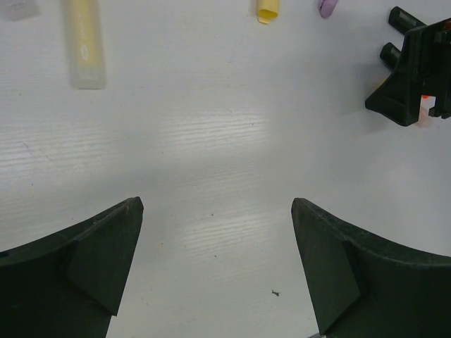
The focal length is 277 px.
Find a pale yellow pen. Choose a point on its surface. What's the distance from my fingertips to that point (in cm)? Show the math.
Where the fingertips would meet: at (216, 203), depth ≈ 14.9 cm
Pale yellow pen: at (85, 41), depth ≈ 24.1 cm
Forward = object depth - fingertip depth = 24.1 - 14.9 = 9.2 cm
Right of the fingertips ≈ -12.0 cm
Down from the fingertips ≈ -13.2 cm
Straight-line distance = sqrt(forward^2 + right^2 + down^2) = sqrt(9.2^2 + (-12.0)^2 + (-13.2)^2) = 20.1 cm
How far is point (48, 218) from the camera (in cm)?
23.3
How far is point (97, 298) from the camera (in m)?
0.100
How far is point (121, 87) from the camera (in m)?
0.254
